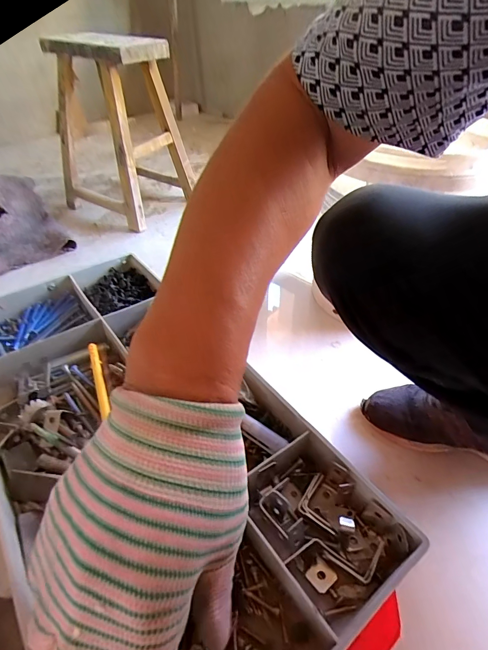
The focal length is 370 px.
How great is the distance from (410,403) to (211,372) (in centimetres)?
49.1

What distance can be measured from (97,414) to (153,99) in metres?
1.11

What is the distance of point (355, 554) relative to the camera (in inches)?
9.70

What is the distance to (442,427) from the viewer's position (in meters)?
0.54

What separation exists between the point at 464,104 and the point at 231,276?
0.19 m

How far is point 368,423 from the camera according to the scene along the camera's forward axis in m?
0.61

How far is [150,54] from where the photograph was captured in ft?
3.02

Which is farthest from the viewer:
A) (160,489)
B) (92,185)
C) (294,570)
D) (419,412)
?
(92,185)

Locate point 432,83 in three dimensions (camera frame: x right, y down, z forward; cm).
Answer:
(10.4, -13.4, 20.4)

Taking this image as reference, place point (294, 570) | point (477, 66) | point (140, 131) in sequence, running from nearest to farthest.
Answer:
point (477, 66)
point (294, 570)
point (140, 131)

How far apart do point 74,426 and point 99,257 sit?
783 millimetres

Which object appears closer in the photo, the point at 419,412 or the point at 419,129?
the point at 419,129

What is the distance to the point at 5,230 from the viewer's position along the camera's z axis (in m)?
0.97

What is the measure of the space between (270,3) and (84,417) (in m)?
2.41

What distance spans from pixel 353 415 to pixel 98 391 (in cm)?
44.0

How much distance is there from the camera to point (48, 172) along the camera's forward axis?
1403 mm

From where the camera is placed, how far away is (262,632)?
21.8 centimetres

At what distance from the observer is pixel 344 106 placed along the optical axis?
227 millimetres

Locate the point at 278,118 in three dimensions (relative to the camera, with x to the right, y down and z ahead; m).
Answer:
(0.022, -0.129, 0.230)

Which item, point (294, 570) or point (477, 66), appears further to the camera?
point (294, 570)

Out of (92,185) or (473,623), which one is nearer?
(473,623)

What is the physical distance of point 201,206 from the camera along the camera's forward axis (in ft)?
0.75

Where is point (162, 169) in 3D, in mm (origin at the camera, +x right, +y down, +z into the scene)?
(-355, -679, 1601)
